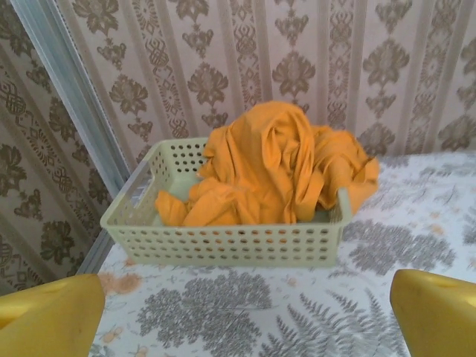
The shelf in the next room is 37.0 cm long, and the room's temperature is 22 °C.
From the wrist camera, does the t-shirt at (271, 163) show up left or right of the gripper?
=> right
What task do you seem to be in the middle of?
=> Handling cloth at a basket
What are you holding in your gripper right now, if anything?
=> Nothing
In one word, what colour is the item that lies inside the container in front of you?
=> Orange
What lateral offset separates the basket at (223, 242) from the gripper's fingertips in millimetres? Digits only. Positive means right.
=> -22
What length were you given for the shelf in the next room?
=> The shelf in the next room is 37.0 cm long.
